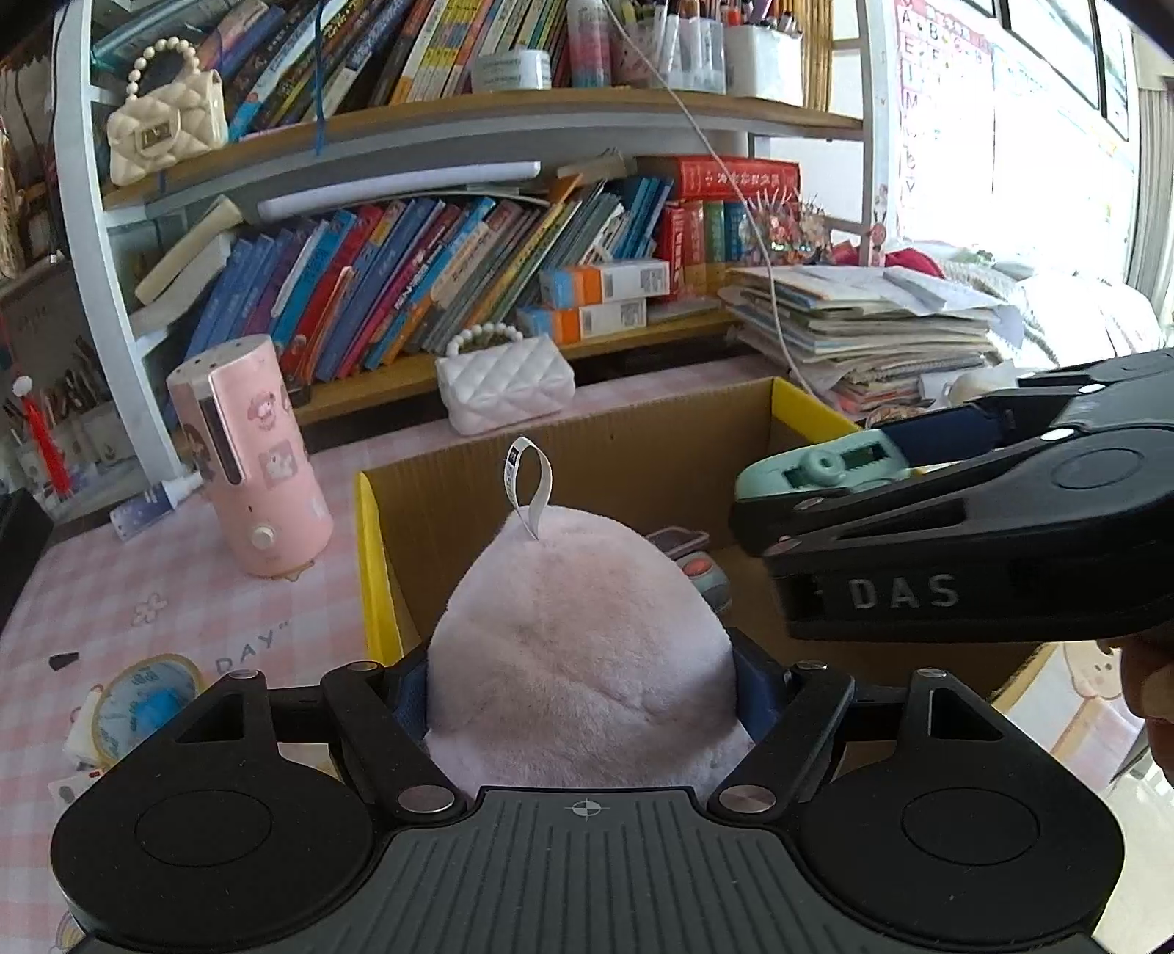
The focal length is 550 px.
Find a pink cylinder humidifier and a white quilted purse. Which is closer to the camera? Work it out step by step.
Pink cylinder humidifier: at (230, 395), depth ≈ 28.6 cm
White quilted purse: at (523, 379), depth ≈ 50.7 cm
Compare the depths: 28.6 < 50.7
Closer to the camera: pink cylinder humidifier
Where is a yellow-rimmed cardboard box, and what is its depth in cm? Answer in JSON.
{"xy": [654, 465], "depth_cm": 30.0}
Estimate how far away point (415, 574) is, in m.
0.280
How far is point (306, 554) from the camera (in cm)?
36.9
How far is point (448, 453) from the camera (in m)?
0.255
